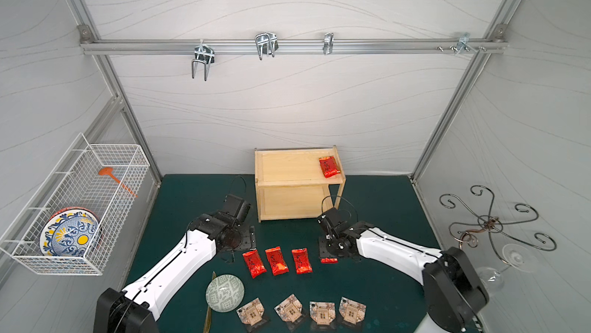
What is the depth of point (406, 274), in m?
0.551
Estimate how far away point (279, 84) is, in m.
0.938
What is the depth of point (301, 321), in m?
0.834
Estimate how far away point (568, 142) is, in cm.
61.5
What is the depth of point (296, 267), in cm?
93.5
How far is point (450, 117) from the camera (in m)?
1.015
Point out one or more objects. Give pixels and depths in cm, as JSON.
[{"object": "metal loop hook", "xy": [266, 42], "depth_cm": 78.2}, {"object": "aluminium top rail", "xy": [282, 46], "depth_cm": 80.0}, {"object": "green patterned bowl", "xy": [224, 293], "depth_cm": 88.3}, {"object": "small metal hook", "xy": [328, 47], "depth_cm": 79.7}, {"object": "metal double hook", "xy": [203, 53], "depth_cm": 79.7}, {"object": "metal clamp hook", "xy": [463, 44], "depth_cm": 78.0}]
